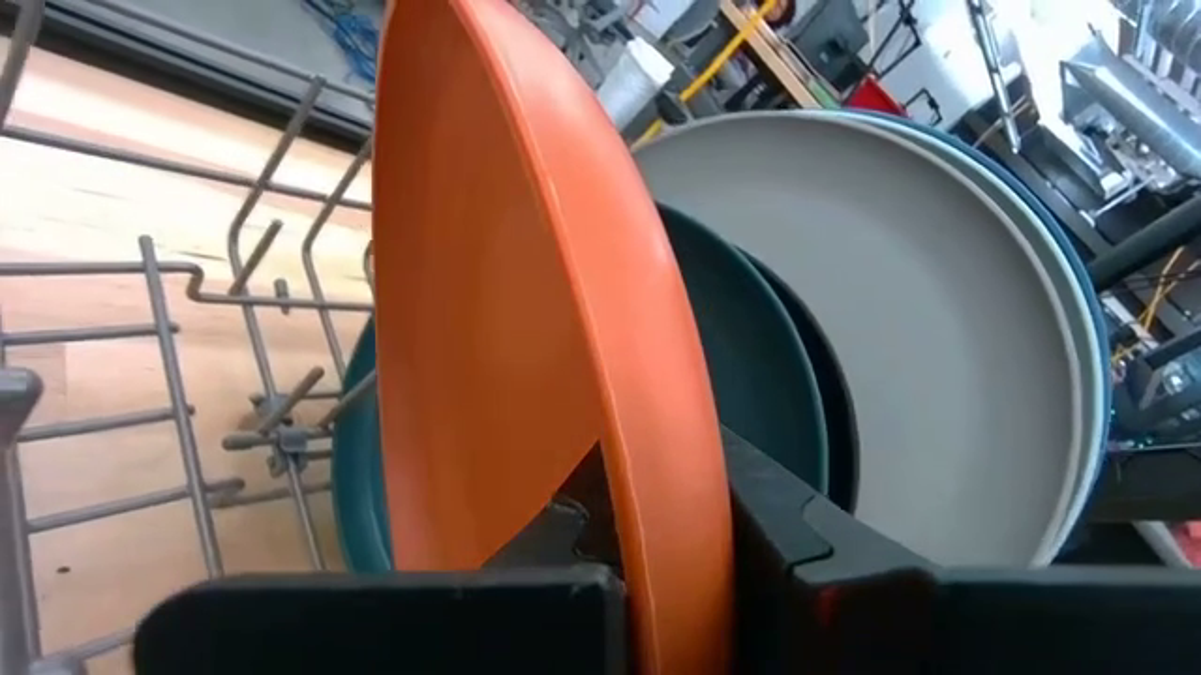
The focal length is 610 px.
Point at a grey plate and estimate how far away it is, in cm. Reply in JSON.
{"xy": [911, 265], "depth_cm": 25.9}
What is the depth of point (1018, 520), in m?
0.234
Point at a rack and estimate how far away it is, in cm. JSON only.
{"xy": [286, 437], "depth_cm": 25.6}
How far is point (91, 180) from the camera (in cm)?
26.8
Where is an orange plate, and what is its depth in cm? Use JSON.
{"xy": [545, 359], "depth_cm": 15.9}
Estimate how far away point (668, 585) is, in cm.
6.2
